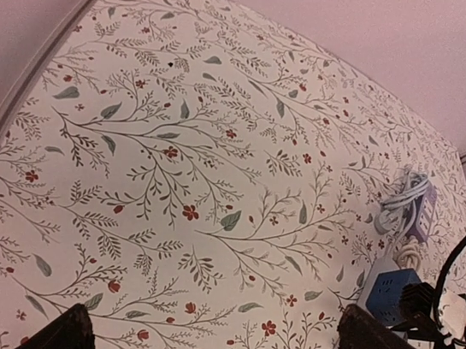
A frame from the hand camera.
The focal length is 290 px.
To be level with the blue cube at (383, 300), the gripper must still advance 151 millimeters.
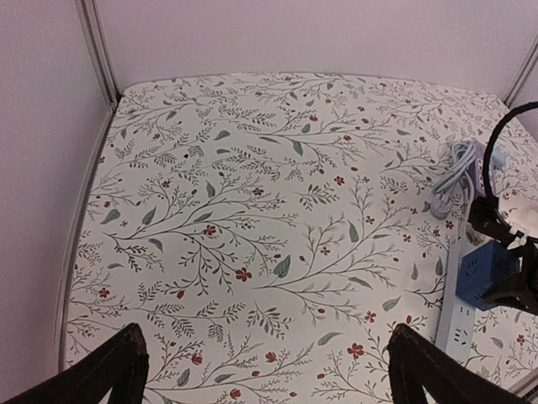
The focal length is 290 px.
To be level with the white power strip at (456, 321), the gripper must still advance 127 millimeters.
